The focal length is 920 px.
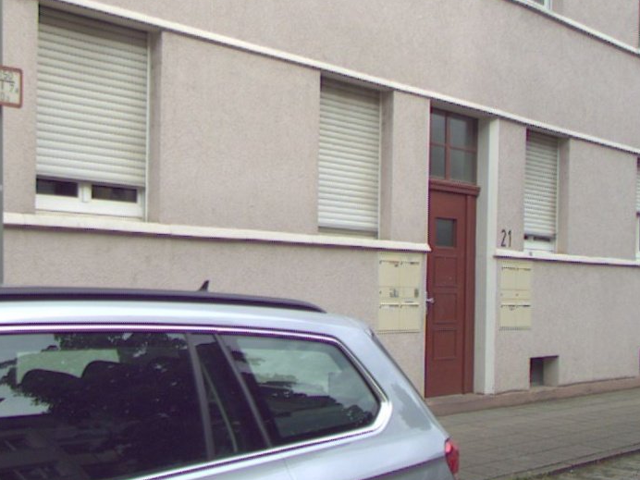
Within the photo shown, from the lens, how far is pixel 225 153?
26.2ft

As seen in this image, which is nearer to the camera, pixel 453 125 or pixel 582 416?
pixel 582 416

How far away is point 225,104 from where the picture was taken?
799 cm

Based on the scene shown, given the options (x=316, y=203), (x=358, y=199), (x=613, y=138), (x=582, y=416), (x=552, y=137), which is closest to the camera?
(x=316, y=203)

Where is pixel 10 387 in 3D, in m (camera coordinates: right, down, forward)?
(-1.20, 0.55, 3.41)

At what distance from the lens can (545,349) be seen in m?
12.3

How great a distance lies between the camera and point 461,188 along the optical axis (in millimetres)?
11285

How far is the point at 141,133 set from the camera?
7.45 metres

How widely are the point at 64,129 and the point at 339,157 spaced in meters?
3.33

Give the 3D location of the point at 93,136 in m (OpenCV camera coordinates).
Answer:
(-1.77, -0.79, 7.05)

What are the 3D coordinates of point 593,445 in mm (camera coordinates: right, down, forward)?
(2451, 1828, 8960)

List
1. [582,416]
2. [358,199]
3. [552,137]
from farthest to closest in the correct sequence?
[552,137] → [582,416] → [358,199]

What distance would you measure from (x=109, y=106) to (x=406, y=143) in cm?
385

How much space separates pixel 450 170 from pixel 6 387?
825cm

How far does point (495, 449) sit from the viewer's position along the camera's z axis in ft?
27.7

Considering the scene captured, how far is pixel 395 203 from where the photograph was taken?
9916mm

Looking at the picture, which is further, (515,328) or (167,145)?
(515,328)

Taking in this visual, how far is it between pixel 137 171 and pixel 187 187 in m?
0.46

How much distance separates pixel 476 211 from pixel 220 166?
453 cm

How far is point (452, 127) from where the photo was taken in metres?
11.1

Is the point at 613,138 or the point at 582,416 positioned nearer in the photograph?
the point at 582,416

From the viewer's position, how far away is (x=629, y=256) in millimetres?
14313

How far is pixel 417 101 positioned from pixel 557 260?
141 inches
